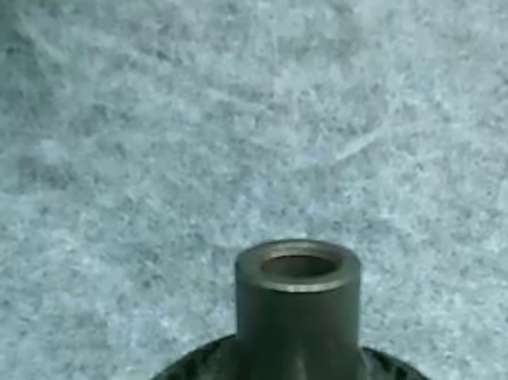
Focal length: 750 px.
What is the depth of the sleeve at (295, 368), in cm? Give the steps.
Real span: about 1.7 cm
Edges: (244, 369), (360, 367)
Apparent span = sqrt((360 - 244)^2 + (369 - 367)^2) = 116 px
Depth = focal length * real span / apparent span = 750 * 1.7 / 116 = 11.0 cm
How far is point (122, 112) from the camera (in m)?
0.152
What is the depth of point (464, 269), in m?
0.156
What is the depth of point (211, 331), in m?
0.151
